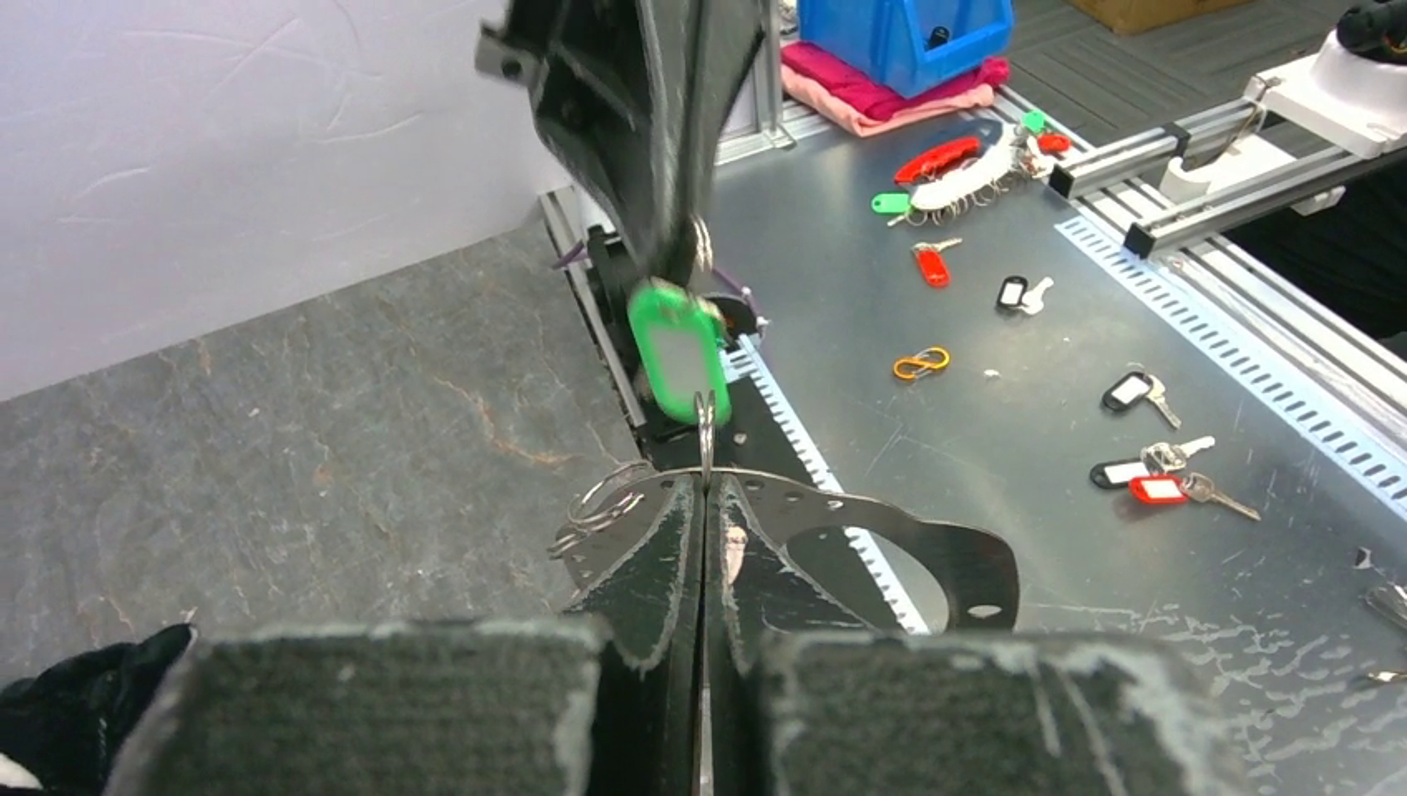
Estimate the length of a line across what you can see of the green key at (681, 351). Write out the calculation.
Actual size ≈ 2.1 cm
Edge pixels: (639, 354), (724, 349)
Size in pixels = sqrt((724 - 639)^2 + (354 - 349)^2) = 85 px
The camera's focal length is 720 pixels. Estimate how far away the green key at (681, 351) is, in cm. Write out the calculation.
Depth = focal length * actual size / size in pixels = 720 * 2.1 / 85 = 17.8 cm
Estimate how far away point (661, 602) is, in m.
0.085
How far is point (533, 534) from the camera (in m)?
0.565
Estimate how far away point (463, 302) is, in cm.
75.4
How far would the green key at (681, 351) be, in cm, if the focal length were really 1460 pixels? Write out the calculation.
Depth = focal length * actual size / size in pixels = 1460 * 2.1 / 85 = 36.1 cm
